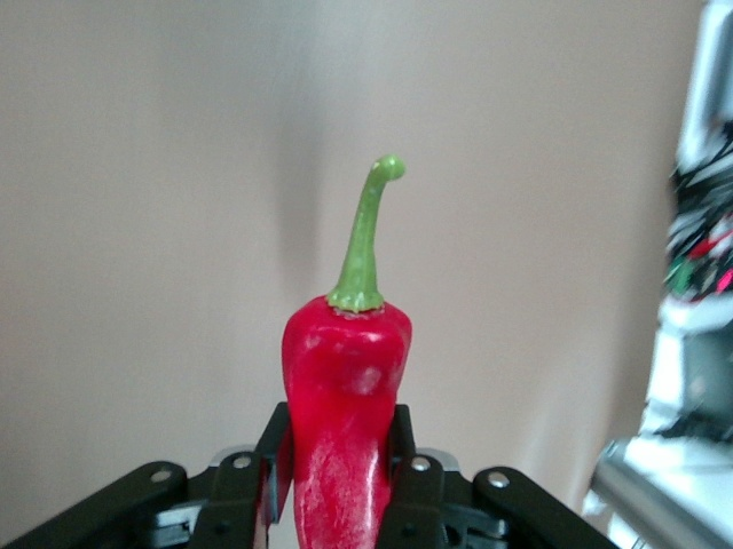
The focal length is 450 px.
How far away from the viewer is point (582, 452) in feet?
1.410

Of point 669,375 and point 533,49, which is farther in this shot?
point 669,375

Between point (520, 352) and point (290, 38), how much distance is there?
1.055 feet

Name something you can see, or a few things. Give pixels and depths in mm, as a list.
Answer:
- red chili pepper [343, 423]: 134 mm

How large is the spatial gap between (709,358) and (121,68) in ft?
1.882

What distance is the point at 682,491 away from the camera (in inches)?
18.06

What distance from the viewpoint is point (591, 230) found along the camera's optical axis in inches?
15.45

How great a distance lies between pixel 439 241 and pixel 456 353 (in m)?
0.100

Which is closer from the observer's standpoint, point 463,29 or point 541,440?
point 463,29

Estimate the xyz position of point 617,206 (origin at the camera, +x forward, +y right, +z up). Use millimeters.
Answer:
(393, 221, 65)

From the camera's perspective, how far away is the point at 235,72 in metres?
0.323

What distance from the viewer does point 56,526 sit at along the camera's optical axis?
3.59 inches

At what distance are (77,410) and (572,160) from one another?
0.450m

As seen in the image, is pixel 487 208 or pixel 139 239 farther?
pixel 487 208

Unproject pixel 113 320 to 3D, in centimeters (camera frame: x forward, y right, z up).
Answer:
(33.5, -19.5, -3.1)

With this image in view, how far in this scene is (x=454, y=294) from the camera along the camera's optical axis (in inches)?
14.94

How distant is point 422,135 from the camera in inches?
13.91

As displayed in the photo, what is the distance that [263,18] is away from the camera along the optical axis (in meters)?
0.320
